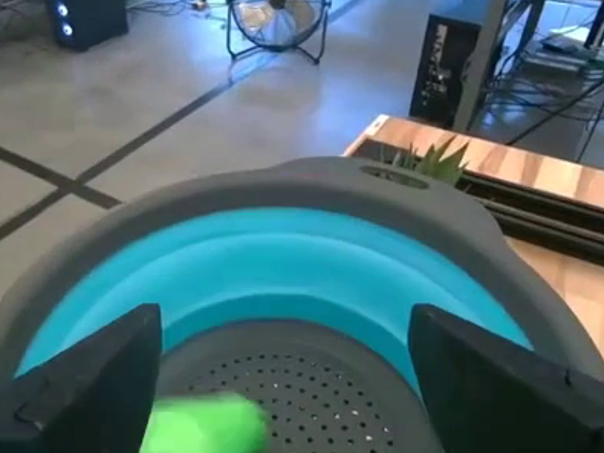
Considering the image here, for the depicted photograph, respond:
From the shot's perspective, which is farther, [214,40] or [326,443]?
[214,40]

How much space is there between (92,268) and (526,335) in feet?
0.573

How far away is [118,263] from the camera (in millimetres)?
216

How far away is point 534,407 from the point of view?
0.231 ft

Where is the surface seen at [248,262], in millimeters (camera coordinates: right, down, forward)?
(-27, 18, 241)

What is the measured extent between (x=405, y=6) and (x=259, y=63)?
142.7cm

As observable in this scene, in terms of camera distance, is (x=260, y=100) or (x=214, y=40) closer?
(x=260, y=100)

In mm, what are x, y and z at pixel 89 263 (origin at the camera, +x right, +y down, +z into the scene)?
(-93, 16, 207)

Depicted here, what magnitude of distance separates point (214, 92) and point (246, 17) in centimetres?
57.5

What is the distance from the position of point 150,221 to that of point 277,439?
112mm

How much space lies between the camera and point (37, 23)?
325.2cm

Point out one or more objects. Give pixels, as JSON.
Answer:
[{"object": "blurred green fruit", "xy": [196, 447]}]

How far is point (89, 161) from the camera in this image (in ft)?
6.856

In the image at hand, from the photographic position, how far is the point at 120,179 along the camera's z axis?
199.8 centimetres

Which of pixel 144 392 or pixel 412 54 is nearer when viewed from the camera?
pixel 144 392

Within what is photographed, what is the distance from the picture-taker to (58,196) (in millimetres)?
1890

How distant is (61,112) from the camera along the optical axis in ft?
7.927

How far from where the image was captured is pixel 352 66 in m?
2.902
